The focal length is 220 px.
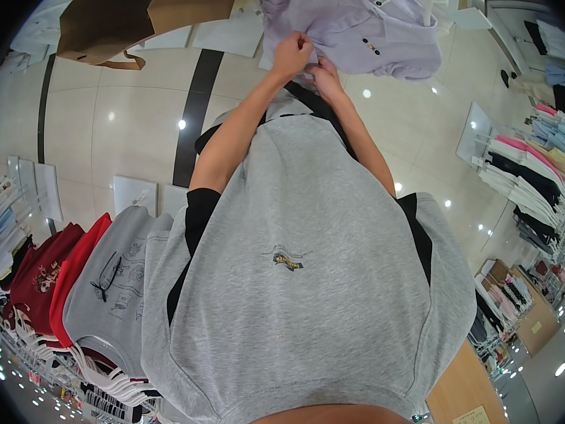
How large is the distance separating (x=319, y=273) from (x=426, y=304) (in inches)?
4.44

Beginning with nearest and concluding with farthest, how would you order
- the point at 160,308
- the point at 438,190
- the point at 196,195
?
1. the point at 160,308
2. the point at 196,195
3. the point at 438,190

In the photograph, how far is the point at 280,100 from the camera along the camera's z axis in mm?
444

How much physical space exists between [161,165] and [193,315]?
4.552 ft

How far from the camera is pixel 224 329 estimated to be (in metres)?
0.166

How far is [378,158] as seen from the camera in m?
0.404

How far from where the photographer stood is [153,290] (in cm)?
20.4

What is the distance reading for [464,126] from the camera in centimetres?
139.6

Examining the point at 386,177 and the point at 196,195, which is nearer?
the point at 196,195

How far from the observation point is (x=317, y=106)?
43.3 centimetres

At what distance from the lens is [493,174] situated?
1.169 m

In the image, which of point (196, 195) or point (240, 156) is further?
point (240, 156)

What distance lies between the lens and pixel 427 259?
7.75 inches

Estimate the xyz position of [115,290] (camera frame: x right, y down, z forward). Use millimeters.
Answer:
(-522, 233, 491)

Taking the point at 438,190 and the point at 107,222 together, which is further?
the point at 438,190

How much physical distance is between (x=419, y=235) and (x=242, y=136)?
1.025 ft

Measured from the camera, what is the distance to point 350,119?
40.4cm

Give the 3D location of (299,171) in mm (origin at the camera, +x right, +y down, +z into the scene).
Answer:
(26, -61, 323)

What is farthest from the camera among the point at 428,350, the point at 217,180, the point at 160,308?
the point at 217,180

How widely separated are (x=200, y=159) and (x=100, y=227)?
0.625m

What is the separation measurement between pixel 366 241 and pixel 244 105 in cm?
30.2

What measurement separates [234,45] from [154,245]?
1263 mm

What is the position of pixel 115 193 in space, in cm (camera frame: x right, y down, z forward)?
(-128.5, -15.5, 130.2)
